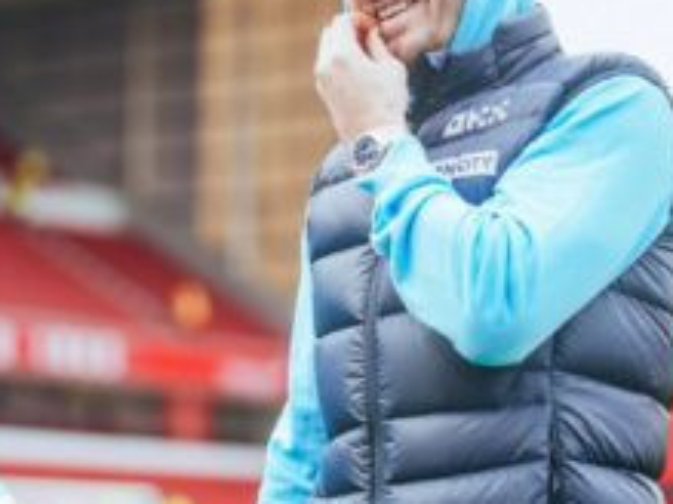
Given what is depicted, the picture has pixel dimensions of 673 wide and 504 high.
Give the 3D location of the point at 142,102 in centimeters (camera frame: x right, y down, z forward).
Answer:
(-362, -279, 4238)

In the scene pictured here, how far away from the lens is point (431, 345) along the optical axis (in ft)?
9.09

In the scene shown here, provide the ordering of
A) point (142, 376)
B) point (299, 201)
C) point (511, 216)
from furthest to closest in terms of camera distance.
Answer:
point (299, 201) > point (142, 376) > point (511, 216)

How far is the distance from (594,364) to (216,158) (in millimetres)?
40289

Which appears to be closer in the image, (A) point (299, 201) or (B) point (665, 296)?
(B) point (665, 296)

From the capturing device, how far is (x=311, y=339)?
10.1 ft

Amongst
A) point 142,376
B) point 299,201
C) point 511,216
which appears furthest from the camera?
point 299,201

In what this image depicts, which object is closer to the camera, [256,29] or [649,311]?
[649,311]

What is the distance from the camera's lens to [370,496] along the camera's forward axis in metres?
2.81

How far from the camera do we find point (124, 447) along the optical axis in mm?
37414

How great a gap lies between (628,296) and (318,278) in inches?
17.3

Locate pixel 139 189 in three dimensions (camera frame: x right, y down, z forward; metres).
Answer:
(-3.72, -1.19, 42.91)

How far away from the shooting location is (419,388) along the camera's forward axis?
9.10 ft

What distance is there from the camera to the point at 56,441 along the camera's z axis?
36.4m

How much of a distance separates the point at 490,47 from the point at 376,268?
324 millimetres

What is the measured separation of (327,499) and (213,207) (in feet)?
131

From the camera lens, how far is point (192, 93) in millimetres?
42277

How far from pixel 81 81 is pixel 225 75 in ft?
8.85

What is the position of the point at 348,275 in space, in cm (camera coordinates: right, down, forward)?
(2, 3, 293)

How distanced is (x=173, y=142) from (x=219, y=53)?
1.97 m

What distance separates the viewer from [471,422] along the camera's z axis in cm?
273

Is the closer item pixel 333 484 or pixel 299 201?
pixel 333 484

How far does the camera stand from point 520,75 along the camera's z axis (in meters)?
2.93
